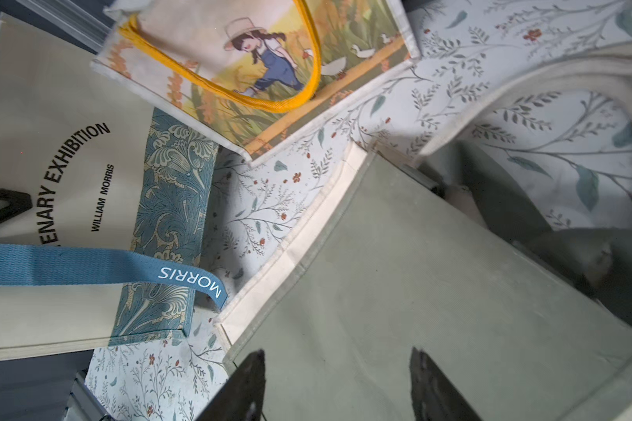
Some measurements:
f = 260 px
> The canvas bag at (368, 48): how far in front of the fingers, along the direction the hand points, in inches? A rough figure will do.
13 in ahead.
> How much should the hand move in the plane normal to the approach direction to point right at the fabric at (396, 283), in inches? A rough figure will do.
The alignment correction needed for the fabric at (396, 283) in gripper coordinates is 2 in to the right and 3 in down.
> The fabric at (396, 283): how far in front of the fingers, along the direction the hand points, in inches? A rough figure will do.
5 in ahead.
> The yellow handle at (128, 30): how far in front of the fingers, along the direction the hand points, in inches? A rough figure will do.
10 in ahead.
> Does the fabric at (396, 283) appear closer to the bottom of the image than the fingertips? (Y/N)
N.
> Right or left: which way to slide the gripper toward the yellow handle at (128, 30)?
left
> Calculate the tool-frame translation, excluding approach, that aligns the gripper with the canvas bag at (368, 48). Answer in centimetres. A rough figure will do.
You'd move 3 cm to the right and 12 cm up.
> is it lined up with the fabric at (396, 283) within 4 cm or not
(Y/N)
N
